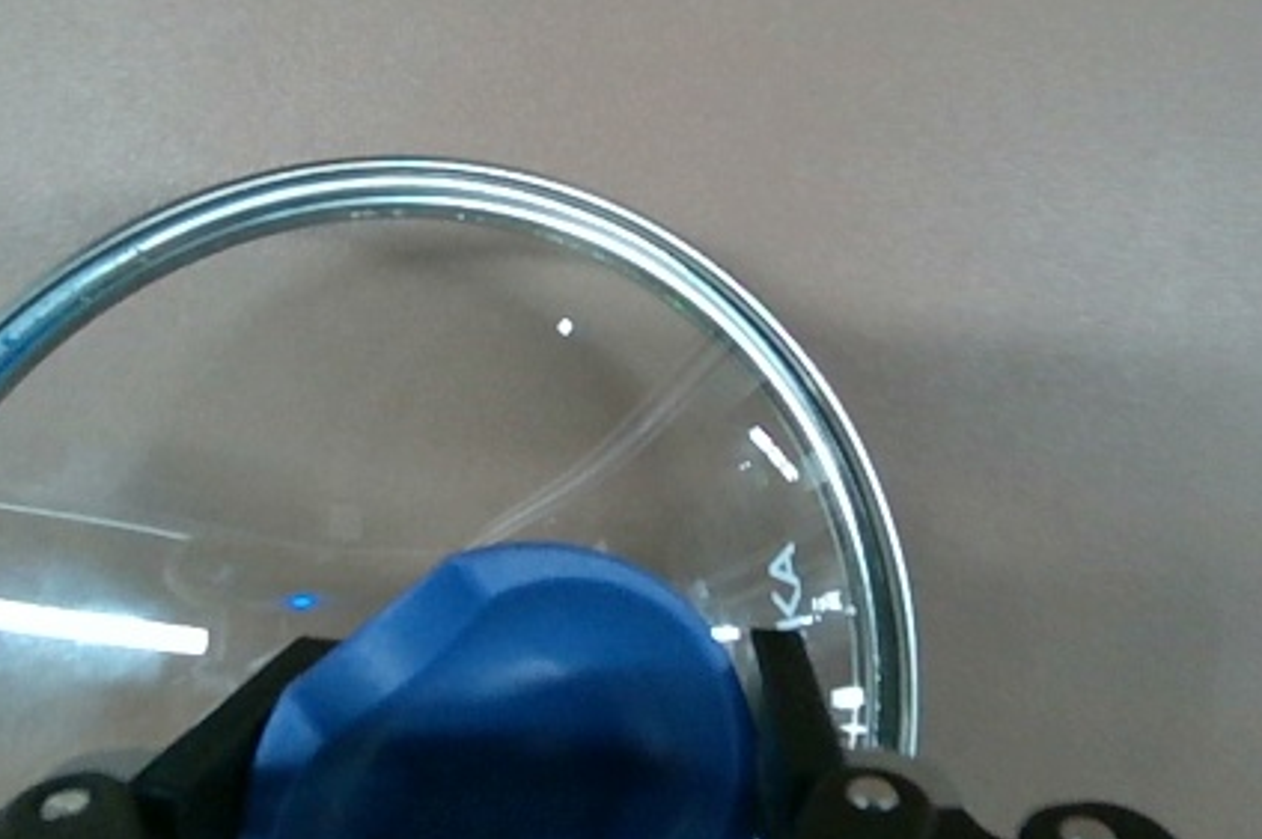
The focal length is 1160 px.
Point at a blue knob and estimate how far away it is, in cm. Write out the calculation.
Location: (501, 786)
Edge pixels: (254, 769), (751, 769)
Size in pixels = 751 - 254 = 497 px
Actual size: about 5.6 cm
Distance = focal length * actual size / size in pixels = 1160 * 5.6 / 497 = 13.1 cm
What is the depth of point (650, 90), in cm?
25.2
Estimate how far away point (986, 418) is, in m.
0.26
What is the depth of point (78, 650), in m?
0.24
